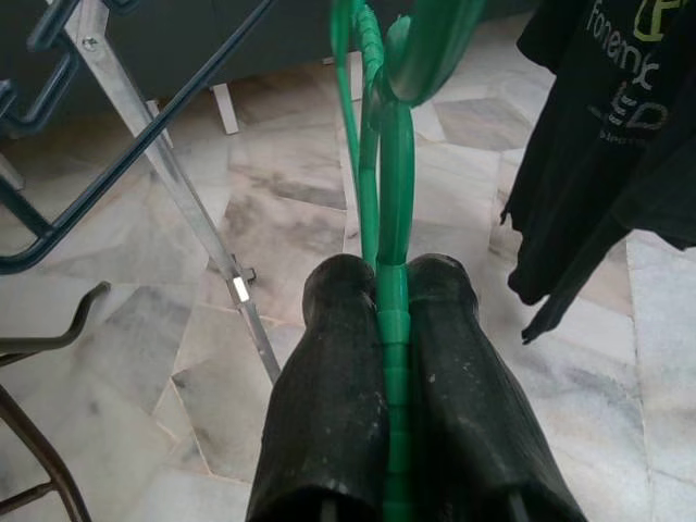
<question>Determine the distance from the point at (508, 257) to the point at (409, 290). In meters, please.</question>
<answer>~0.979 m</answer>
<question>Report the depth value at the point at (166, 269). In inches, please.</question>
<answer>~39.7 in</answer>
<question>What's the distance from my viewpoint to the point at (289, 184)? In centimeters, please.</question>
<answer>~116.9 cm</answer>
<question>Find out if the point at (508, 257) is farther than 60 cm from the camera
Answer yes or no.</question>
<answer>yes</answer>
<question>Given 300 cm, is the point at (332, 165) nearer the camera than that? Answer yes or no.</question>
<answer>yes</answer>
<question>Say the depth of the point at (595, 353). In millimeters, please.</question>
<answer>~848 mm</answer>
